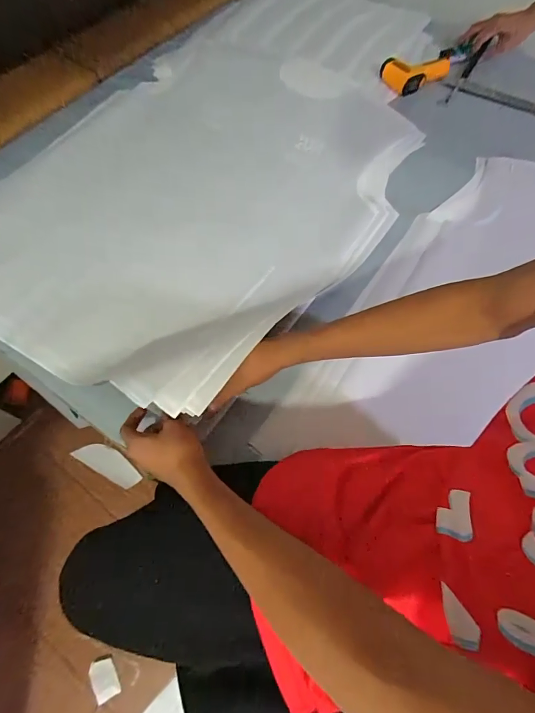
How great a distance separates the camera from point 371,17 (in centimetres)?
103.0

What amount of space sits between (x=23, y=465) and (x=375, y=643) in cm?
125.4

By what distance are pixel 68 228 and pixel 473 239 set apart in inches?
27.32

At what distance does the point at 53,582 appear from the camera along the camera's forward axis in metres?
1.163

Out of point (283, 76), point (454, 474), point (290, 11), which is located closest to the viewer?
point (454, 474)

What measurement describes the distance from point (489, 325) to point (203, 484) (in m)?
0.320

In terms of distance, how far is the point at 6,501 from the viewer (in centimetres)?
117.1

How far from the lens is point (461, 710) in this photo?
7.63 inches

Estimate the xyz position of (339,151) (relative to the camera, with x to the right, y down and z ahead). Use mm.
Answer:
(143, -412, 789)

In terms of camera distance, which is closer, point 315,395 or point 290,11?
point 315,395

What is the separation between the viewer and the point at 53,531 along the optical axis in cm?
119.3

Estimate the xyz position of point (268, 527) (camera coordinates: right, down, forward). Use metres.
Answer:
(0.001, 0.149, 0.342)

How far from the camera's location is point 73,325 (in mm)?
613

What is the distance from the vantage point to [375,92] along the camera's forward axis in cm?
85.7

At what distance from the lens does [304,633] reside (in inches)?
9.96

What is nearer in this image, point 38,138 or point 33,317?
point 33,317

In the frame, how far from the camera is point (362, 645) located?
0.237 m

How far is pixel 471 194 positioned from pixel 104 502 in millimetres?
1194

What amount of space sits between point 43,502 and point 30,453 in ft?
0.508

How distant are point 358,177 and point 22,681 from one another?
4.856ft

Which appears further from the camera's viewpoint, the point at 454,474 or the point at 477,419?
the point at 477,419

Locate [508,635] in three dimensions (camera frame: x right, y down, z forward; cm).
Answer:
(15.9, 18.4, 25.9)

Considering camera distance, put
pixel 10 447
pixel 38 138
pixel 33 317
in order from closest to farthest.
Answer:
pixel 33 317 < pixel 38 138 < pixel 10 447
